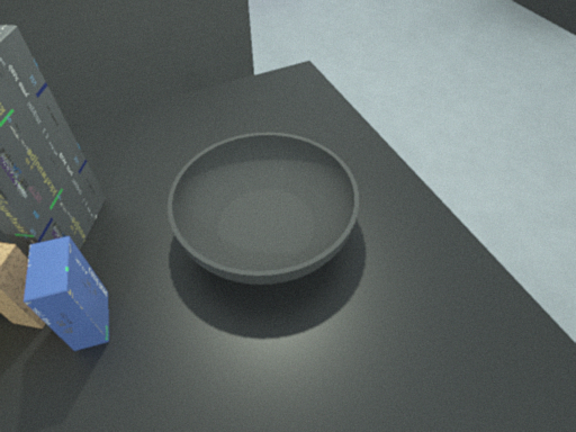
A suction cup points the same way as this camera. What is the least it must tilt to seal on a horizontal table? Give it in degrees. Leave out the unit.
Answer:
39
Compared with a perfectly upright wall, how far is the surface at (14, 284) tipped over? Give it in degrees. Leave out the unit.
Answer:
0
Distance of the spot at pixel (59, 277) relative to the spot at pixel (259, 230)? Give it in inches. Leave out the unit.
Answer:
6.8
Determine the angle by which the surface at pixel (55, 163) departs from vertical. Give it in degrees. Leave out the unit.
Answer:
0
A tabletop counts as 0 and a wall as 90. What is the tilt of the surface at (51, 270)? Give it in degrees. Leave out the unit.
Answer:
0
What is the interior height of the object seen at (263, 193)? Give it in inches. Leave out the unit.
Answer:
1.7
